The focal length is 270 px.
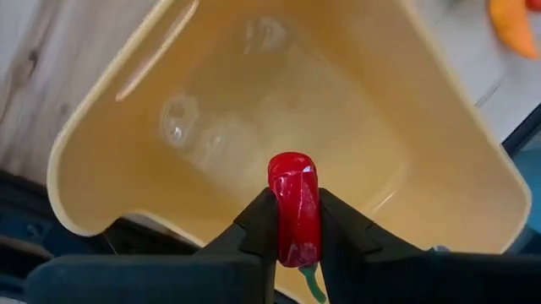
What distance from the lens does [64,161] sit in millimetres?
97

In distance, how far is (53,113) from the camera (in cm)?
16.1

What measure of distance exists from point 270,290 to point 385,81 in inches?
5.49

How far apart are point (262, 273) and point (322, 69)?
0.150 m

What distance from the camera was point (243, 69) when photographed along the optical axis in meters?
0.168

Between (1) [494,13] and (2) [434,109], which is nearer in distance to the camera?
(2) [434,109]

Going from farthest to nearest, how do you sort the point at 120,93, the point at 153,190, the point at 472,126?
the point at 153,190
the point at 472,126
the point at 120,93

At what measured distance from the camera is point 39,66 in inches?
5.92

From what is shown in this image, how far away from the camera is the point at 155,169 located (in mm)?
161

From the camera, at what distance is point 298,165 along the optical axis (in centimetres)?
9.4

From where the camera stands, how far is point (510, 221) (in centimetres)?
14.8

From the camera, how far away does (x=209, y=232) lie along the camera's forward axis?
0.160 metres

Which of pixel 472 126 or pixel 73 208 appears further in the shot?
pixel 472 126

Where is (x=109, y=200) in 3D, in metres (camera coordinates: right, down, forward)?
(-0.075, 0.022, 0.126)

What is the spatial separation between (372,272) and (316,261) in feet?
0.116

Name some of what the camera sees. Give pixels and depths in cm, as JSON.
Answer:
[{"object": "red chilli", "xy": [292, 194], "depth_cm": 8.9}, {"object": "tan-yellow tray", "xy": [111, 176], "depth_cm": 12.8}]

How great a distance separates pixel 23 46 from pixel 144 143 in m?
0.080

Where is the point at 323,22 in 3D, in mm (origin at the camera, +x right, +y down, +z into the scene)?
(30, -78, 162)
